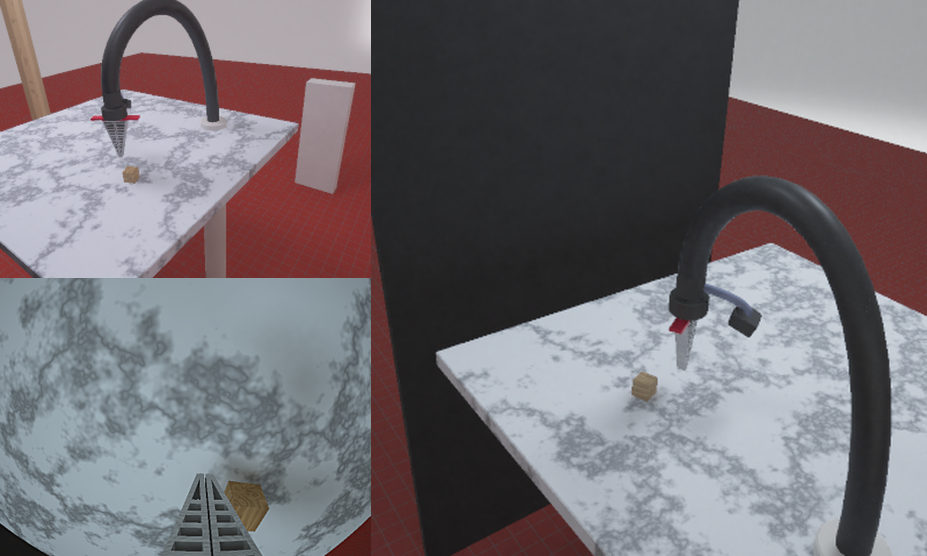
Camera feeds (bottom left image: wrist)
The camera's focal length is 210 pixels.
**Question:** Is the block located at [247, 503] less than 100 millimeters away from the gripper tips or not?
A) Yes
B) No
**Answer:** A) Yes

